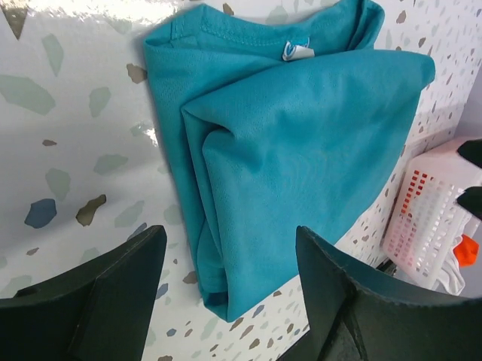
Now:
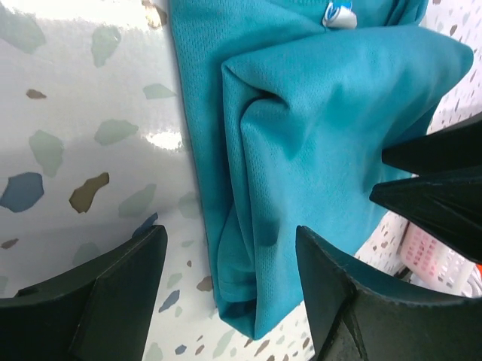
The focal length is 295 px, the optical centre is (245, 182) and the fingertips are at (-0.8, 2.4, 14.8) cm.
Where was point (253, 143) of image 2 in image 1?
[213, 164]
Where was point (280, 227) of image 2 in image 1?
[245, 230]
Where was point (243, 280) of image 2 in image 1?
[217, 275]
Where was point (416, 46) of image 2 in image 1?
[362, 66]
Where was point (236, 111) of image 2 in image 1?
[197, 141]
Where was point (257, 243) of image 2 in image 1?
[223, 244]
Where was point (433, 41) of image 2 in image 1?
[383, 59]
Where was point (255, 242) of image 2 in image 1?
[222, 244]
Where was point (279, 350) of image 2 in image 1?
[263, 334]
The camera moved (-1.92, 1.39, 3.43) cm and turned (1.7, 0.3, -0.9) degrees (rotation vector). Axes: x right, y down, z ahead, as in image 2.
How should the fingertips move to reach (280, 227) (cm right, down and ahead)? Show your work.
In image 1: (245, 230)
Lens distortion: small
Corrected for the turn = (245, 230) rotated by (-1.7, -0.3, 0.9) degrees = (243, 239)
Disparity in x = 243 − 280 = -37 px
Pixels from centre = 243 − 245 = -2 px
Depth = (focal length × move right − pixels from centre × move ahead) / disparity = (295 × (-1.92) − (-2) × 3.43) / (-37) = (-566.4 − (-6.86)) / (-37) = -559.54 / (-37) = 15.1 cm
Right of the camera = (x − centre x) × depth / focal length = (280 − 245) × 15.1 / 295 = 1.8 cm
Down from the camera = (y − centre y) × depth / focal length = (227 − 182) × 15.1 / 295 = 2.3 cm
From the fingertips = (right, down, depth) − fingertips = (1.8, 2.3, 15.1) − (-0.8, 2.4, 14.8) = (2.6, -0.1, 0.3) cm
Is that point where the fingertips would close? maybe
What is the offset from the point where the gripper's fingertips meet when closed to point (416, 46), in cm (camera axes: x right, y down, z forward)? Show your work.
In image 1: (362, 66)
Lens distortion: small
Corrected for the turn = (362, 66) rotated by (-1.7, -0.3, 0.9) degrees = (361, 78)
Disparity in x = 361 − 416 = -55 px
Pixels from centre = 361 − 245 = 116 px
Depth = (focal length × move right − pixels from centre × move ahead) / disparity = (295 × (-1.92) − 116 × 3.43) / (-55) = (-566.4 − 397.88) / (-55) = -964.28 / (-55) = 17.5 cm
Right of the camera ≈ 10.3 cm
Down from the camera ≈ -8.3 cm
From the fingertips = (right, down, depth) − fingertips = (10.3, -8.3, 17.5) − (-0.8, 2.4, 14.8) = (11.1, -10.7, 2.7) cm
Is that point where the fingertips would close? no
